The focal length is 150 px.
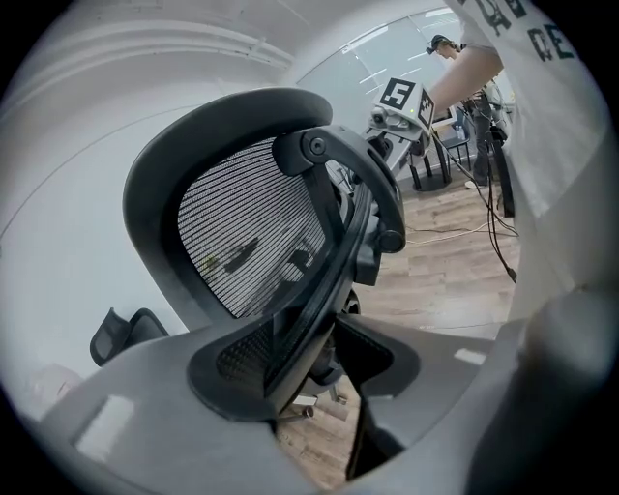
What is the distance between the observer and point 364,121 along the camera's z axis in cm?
191.8

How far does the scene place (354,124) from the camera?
200.5cm

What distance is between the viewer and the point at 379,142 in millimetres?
215

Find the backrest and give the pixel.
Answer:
[252, 223]

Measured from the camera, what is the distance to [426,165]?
1.714 meters
